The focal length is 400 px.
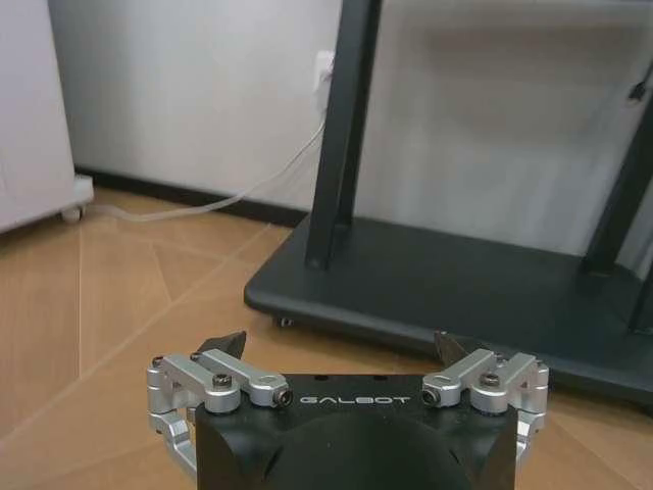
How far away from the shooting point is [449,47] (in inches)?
31.54

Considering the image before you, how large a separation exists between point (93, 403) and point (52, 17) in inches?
40.71

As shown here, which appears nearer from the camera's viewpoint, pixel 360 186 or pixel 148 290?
pixel 148 290

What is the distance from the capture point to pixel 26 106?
77.1 cm

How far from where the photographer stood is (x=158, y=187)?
1138mm

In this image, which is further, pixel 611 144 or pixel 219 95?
pixel 219 95

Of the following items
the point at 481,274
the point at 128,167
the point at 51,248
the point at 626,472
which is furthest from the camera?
the point at 128,167

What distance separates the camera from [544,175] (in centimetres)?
84.2

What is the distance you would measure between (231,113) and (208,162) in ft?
0.493

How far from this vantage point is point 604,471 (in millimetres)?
477

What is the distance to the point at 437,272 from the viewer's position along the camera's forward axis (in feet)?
2.382

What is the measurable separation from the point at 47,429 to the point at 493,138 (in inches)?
35.45

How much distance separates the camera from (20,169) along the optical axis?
0.787 metres

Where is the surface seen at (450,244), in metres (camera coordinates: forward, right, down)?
(0.847, 0.272, -0.007)

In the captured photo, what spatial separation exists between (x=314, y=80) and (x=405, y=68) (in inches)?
7.88

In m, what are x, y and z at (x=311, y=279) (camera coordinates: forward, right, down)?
(0.656, -0.017, 0.052)

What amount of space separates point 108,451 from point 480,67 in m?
0.888

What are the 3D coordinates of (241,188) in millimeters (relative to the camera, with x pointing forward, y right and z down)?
(1065, -216, -158)

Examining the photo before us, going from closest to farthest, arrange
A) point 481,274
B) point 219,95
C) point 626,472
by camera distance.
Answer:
point 626,472, point 481,274, point 219,95

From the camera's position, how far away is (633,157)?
2.273 ft

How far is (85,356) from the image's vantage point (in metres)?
0.570

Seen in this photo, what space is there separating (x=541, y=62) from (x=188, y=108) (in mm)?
809

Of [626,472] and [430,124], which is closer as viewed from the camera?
[626,472]
